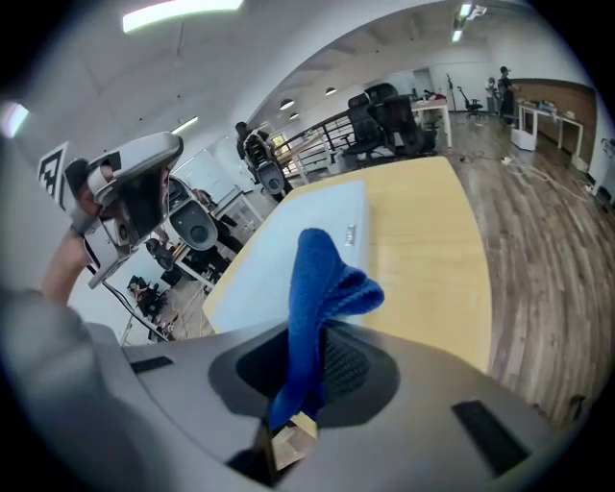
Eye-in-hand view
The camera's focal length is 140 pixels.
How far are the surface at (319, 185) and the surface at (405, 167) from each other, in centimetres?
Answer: 30.5 cm
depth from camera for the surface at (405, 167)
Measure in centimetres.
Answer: 33.6 cm
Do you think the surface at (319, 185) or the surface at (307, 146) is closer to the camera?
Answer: the surface at (319, 185)
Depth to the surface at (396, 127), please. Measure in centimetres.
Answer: 110.3 cm
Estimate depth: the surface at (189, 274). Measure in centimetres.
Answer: 150.4 cm
